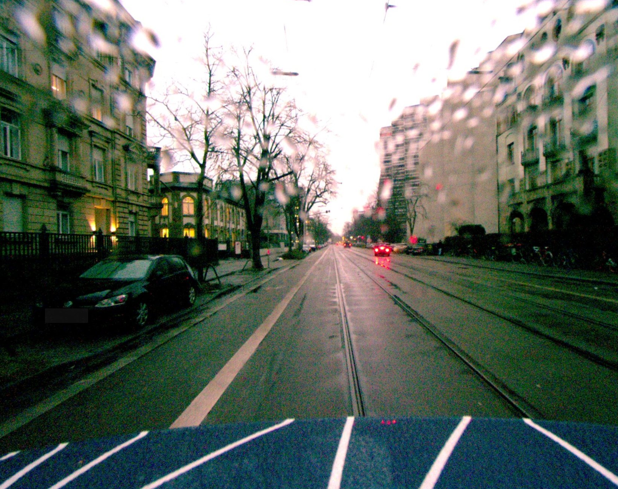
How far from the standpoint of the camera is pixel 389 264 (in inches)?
933

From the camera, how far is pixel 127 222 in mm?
26175

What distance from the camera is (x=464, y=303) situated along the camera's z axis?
28.4ft

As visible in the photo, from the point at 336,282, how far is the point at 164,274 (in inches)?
279

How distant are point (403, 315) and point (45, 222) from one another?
19.7 meters

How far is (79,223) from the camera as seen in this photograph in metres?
21.9

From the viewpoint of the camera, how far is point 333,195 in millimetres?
52620

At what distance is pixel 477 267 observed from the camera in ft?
64.6

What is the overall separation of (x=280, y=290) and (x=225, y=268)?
40.4 feet

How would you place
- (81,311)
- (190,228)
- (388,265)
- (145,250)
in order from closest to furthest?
(81,311)
(145,250)
(388,265)
(190,228)

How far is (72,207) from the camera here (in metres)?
21.4

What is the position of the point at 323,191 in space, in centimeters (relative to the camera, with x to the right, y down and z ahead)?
(254, -756, 4943)

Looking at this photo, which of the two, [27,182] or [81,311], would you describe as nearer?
[81,311]

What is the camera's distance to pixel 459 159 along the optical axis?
155 feet

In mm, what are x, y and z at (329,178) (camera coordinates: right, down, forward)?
(3328, -9216, 48289)

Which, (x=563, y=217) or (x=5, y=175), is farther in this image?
(x=563, y=217)

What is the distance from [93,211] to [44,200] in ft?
12.0

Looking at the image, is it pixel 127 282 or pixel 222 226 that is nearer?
pixel 127 282

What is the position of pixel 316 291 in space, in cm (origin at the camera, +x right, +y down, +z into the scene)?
(39, 163, 1188)

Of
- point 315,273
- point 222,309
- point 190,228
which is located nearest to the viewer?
point 222,309

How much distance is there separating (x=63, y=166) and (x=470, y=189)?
44814 mm

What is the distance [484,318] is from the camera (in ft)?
22.3

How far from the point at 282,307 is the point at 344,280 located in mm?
5891
